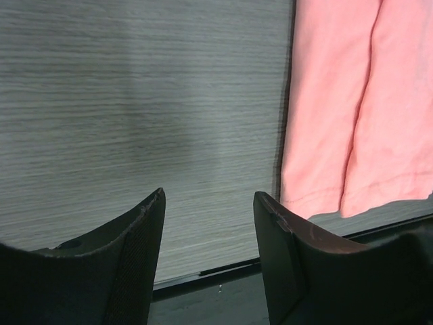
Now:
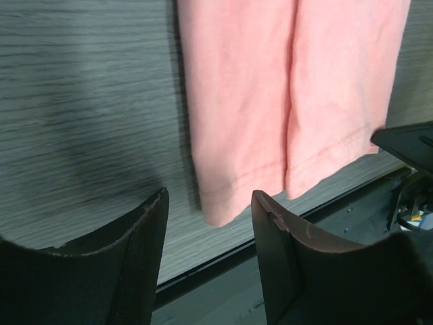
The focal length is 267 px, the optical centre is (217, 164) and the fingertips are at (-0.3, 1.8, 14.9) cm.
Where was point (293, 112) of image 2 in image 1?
[353, 152]
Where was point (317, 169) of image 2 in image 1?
[368, 198]
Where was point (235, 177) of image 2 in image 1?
[306, 193]
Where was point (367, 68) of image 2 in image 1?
[420, 125]
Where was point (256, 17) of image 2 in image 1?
[338, 88]
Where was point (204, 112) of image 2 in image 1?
[294, 146]
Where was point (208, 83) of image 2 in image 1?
[300, 128]
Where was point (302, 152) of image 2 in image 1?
[356, 182]
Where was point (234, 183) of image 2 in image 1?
[304, 198]
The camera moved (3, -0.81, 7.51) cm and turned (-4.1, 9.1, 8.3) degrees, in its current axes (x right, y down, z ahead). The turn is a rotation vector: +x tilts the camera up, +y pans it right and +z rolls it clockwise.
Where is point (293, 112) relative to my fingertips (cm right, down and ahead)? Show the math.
In image 1: (353, 152)
Lens distortion: small
Corrected for the turn = (353, 152) rotated by (4.1, -9.1, -8.3) degrees = (300, 119)
Disparity in x = 300 - 293 = 7 px, too small to triangulate
Depth ≈ 17.9 cm
Right of the camera = (x - centre x) * depth / focal length = (293 - 217) * 17.9 / 267 = 5.1 cm
Down from the camera = (y - centre y) * depth / focal length = (112 - 164) * 17.9 / 267 = -3.5 cm
Offset = (right, down, depth) - fingertips = (5.1, -3.5, 17.9) - (-0.3, 1.8, 14.9) = (5.4, -5.3, 3.0) cm
Is that point where the fingertips would close? no
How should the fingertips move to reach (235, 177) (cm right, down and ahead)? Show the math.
In image 1: (306, 193)
Lens distortion: small
Corrected for the turn = (306, 193) rotated by (4.1, -9.1, -8.3) degrees = (263, 163)
Disparity in x = 263 - 235 = 28 px
Pixels from centre = 263 - 217 = 46 px
Depth = (focal length * move right - pixels from centre * move ahead) / disparity = (267 * 3 - 46 * 7.51) / 28 = (801 - 345.46) / 28 = 455.54 / 28 = 16.3 cm
Right of the camera = (x - centre x) * depth / focal length = (235 - 217) * 16.3 / 267 = 1.1 cm
Down from the camera = (y - centre y) * depth / focal length = (177 - 164) * 16.3 / 267 = 0.8 cm
Offset = (right, down, depth) - fingertips = (1.1, 0.8, 16.3) - (-0.3, 1.8, 14.9) = (1.4, -1.0, 1.4) cm
Is that point where the fingertips would close? no
